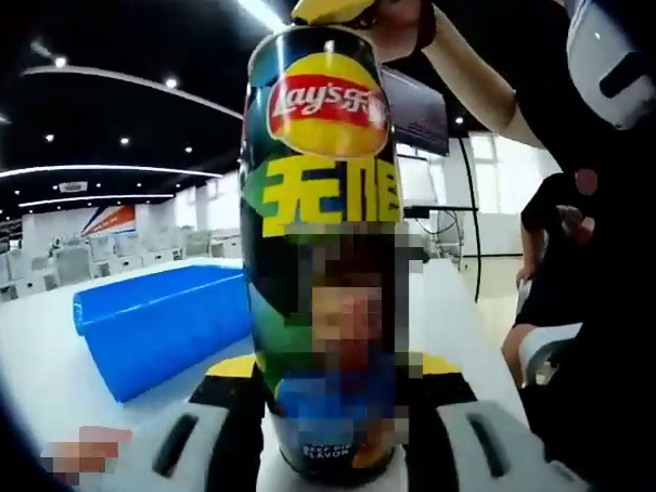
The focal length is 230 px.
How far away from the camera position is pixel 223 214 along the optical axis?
5.415 meters

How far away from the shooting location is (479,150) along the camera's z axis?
3.676 metres

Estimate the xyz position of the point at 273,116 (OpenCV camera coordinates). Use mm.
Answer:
(-17, -40, 62)

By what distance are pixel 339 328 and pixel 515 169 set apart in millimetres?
5395

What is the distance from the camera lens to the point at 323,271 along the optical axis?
0.061 m

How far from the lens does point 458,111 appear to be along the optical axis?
3099 millimetres

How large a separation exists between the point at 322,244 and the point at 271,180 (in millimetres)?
24

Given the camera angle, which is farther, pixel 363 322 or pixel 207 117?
pixel 207 117

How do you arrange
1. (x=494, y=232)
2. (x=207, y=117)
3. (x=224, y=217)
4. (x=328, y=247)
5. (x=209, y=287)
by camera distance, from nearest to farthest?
(x=328, y=247) < (x=209, y=287) < (x=207, y=117) < (x=494, y=232) < (x=224, y=217)

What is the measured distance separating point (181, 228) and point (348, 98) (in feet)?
9.273

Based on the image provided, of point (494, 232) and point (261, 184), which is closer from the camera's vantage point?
point (261, 184)

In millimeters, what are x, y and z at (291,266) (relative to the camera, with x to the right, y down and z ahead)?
(-10, 6, 63)

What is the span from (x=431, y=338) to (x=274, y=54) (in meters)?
0.254

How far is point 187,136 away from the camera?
336.6 centimetres

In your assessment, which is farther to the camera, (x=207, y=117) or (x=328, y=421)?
(x=207, y=117)

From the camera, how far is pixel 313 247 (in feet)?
0.201

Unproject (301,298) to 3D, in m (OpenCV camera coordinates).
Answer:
(-0.007, 0.015, 0.063)

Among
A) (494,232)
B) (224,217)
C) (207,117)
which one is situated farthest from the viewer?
(224,217)

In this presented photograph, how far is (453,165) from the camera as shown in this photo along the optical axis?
3.925 meters

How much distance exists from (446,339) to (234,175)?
5984mm

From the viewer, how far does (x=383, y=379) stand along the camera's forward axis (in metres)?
0.064

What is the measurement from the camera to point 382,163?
0.212 ft

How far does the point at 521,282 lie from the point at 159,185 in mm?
7166
